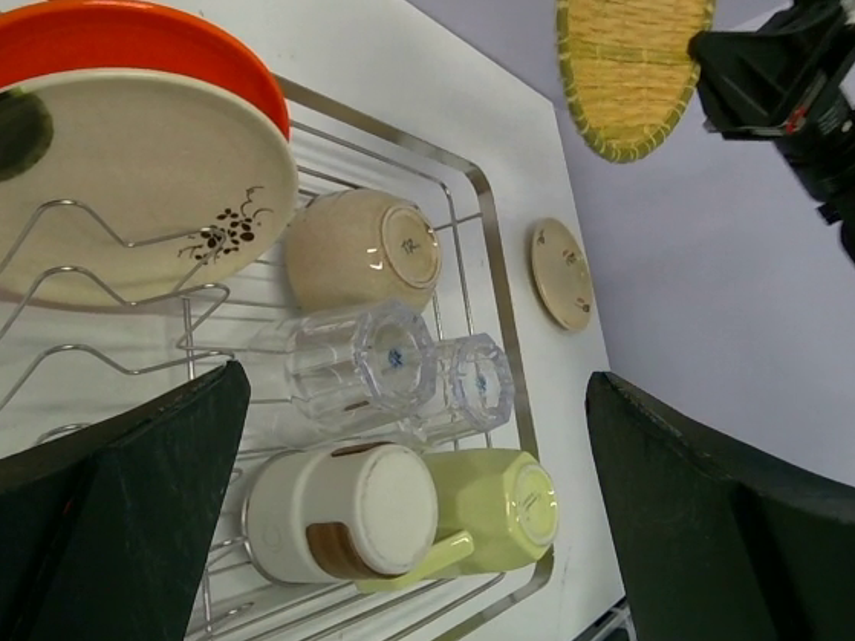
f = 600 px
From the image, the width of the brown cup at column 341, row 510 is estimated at 6.4 centimeters.
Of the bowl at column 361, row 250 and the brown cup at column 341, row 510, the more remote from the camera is the bowl.
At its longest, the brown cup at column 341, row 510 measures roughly 10.9 centimeters.
